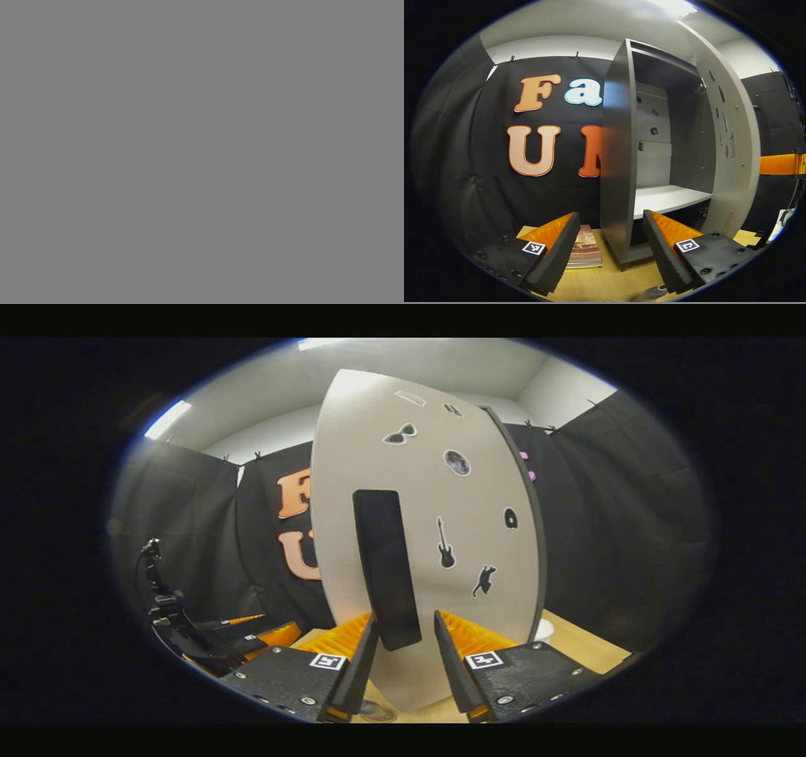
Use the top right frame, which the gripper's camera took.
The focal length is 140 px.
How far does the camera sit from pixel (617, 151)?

37.6 centimetres.

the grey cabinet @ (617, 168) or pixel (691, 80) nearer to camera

The grey cabinet @ (617, 168).

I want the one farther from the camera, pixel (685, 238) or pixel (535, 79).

Pixel (535, 79).

